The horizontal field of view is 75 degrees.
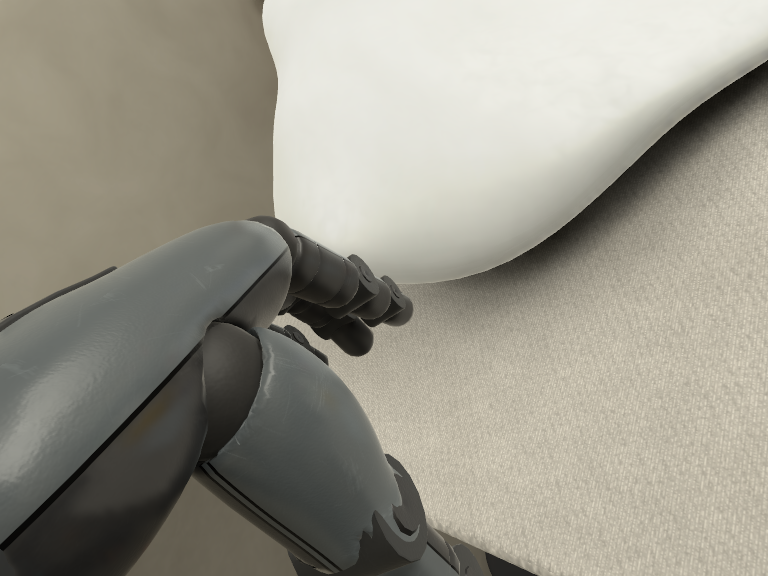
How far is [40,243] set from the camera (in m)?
1.80

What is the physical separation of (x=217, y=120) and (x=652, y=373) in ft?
7.38

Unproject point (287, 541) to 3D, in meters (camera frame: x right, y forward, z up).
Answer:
(-0.018, 0.093, -0.048)

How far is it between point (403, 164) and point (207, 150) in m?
1.97

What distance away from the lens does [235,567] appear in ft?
5.43

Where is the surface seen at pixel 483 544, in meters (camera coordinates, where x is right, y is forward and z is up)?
(0.097, 0.482, -0.249)

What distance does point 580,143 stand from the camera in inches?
19.25

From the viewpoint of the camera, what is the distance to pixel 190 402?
7.3 cm

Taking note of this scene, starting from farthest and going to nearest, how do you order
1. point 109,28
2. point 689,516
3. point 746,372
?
point 109,28
point 746,372
point 689,516

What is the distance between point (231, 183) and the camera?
2.34 metres

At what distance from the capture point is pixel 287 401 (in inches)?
3.35

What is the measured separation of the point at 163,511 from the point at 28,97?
2.21m

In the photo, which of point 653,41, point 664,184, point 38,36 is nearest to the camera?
point 653,41

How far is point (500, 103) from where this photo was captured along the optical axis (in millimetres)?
523

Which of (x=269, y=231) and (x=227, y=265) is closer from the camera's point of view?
(x=227, y=265)

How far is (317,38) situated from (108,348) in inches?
28.39

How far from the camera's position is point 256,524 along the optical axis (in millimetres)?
92

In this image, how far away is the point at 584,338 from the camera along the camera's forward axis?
1.711 ft

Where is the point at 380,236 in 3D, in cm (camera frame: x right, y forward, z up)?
(-0.4, 53.2, 5.5)

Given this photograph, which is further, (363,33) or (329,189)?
(363,33)

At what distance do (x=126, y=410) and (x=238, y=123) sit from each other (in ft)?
8.27

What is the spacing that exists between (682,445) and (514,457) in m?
0.15

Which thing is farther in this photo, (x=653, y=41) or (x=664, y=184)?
(x=664, y=184)
